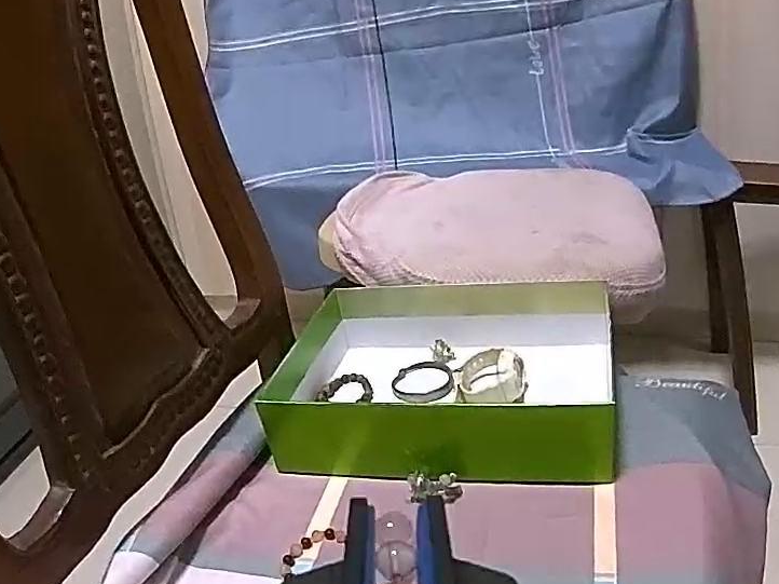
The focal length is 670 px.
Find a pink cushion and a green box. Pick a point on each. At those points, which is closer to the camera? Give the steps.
Pink cushion: at (406, 226), depth ≈ 77.9 cm
Green box: at (561, 435), depth ≈ 46.0 cm
Compare the depths: 46.0 < 77.9
Closer: green box
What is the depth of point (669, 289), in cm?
134.4
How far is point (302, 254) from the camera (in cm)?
123.4
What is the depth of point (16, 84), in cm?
36.4
